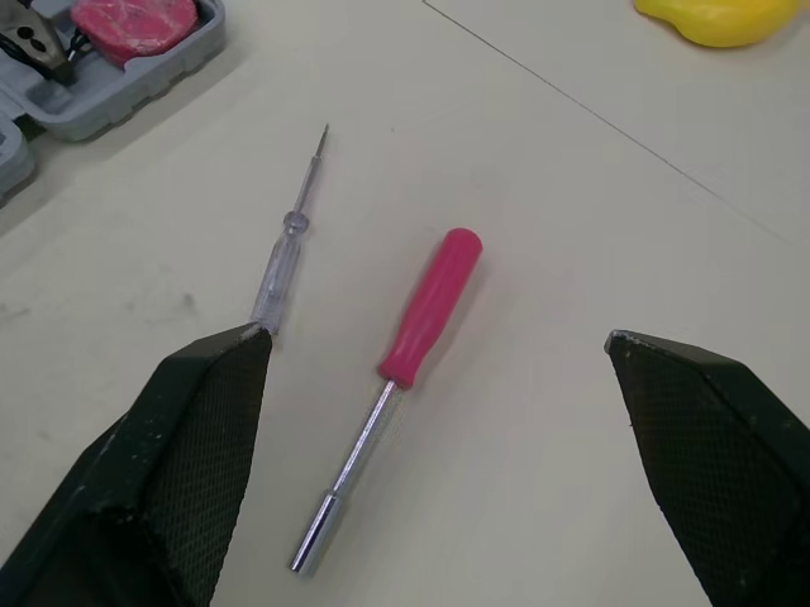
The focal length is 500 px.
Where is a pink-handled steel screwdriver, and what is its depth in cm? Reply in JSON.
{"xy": [439, 290], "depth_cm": 23.4}
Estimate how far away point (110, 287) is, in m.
0.227
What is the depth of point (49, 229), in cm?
23.1
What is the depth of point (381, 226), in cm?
25.8
